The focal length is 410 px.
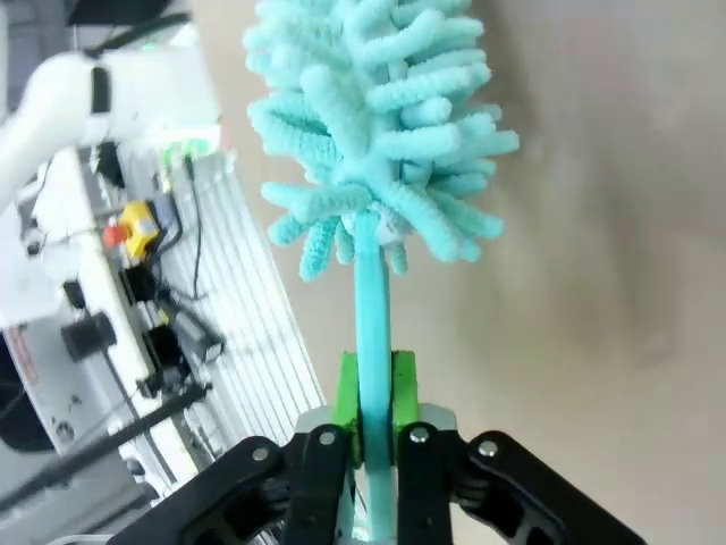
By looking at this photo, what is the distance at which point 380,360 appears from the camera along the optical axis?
0.382 ft

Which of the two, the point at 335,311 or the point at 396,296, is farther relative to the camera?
the point at 335,311

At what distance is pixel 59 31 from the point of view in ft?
7.59

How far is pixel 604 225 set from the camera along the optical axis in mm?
188

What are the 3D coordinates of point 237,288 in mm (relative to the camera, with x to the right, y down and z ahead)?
(-188, 12, 596)

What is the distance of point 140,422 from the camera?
1.492ft

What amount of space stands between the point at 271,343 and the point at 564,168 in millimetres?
488

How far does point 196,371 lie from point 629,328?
0.74 metres

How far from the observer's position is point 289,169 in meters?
0.29

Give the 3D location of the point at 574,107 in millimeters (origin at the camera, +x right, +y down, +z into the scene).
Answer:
(109, -89, 178)

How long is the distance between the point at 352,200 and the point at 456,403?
0.702 ft

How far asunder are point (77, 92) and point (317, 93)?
1.294ft

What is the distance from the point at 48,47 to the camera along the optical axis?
8.123 feet

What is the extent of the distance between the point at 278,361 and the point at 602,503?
0.47 m

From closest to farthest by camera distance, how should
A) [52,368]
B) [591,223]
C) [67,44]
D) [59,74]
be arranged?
[591,223], [59,74], [52,368], [67,44]

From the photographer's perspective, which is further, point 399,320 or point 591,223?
point 399,320

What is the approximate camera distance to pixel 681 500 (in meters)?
0.19

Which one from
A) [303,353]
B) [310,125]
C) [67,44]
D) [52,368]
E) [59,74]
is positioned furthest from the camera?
[67,44]

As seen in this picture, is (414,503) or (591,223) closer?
(414,503)

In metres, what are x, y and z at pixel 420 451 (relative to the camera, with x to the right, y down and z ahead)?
(0.014, 0.042, 0.095)

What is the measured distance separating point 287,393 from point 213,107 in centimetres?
42.4

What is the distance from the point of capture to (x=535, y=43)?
0.18m

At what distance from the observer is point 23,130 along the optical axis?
11.19 inches
